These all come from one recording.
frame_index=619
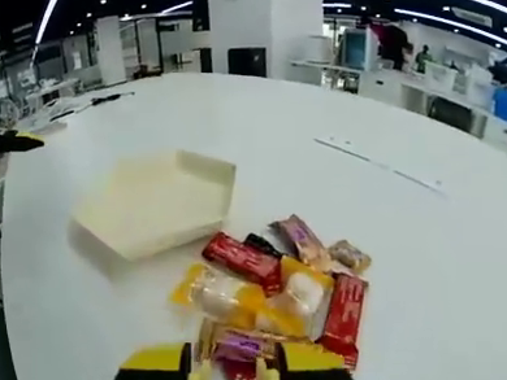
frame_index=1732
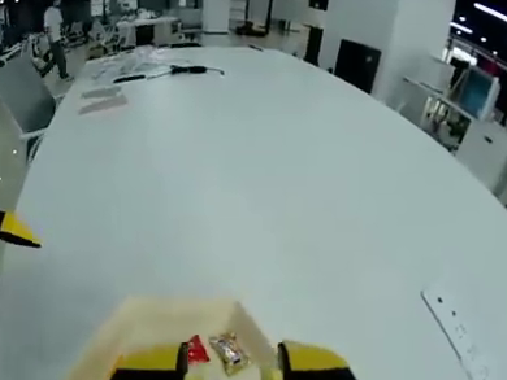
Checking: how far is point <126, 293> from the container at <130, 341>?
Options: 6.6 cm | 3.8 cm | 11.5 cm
6.6 cm
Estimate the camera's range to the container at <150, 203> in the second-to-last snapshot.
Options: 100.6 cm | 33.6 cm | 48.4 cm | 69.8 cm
33.6 cm
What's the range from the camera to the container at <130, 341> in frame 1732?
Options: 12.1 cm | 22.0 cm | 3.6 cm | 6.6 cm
22.0 cm
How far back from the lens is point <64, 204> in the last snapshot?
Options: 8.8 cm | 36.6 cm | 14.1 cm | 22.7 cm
36.6 cm
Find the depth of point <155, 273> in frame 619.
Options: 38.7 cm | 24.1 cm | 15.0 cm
24.1 cm
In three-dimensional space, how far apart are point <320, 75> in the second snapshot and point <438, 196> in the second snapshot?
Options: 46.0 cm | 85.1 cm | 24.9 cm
85.1 cm
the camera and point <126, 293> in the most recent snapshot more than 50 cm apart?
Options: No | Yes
No
